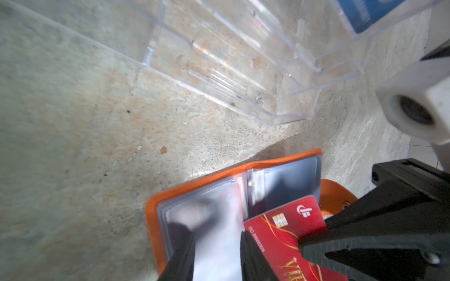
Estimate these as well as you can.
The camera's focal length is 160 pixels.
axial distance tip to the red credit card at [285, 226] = 0.8 in
